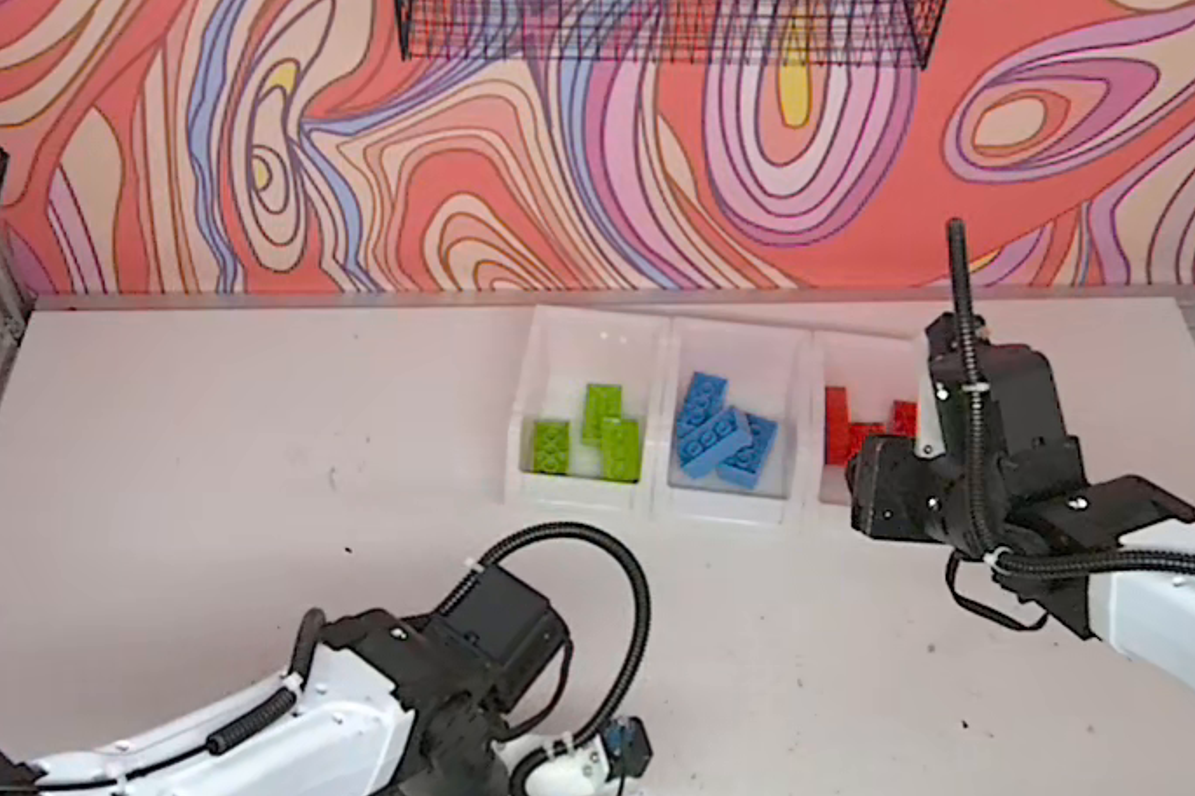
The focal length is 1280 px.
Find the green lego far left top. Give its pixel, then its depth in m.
(609, 428), 1.118 m
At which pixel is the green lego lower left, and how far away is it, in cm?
(620, 442), 111.2 cm
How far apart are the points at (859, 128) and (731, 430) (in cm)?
31.1
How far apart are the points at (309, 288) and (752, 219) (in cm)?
44.0
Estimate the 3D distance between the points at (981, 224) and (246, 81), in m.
0.693
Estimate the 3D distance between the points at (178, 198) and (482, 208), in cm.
28.2
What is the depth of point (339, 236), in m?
1.230
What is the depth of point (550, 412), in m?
1.147
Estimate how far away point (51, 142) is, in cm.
114.0
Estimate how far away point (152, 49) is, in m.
1.076
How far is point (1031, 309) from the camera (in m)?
1.273
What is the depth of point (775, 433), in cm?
111.8
